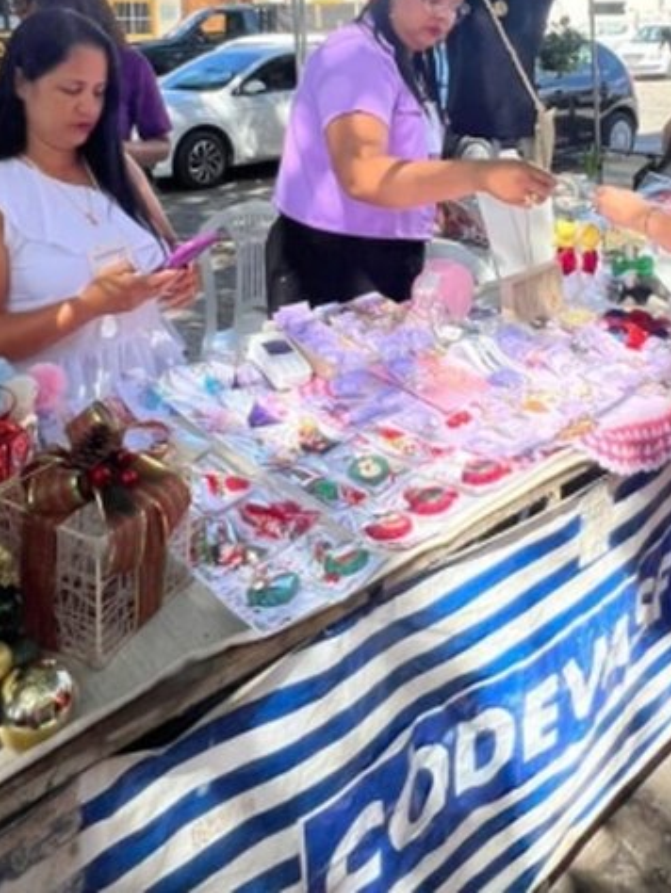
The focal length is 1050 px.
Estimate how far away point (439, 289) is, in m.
2.383
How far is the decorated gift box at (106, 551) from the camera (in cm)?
120.8
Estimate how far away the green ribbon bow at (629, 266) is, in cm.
265.2
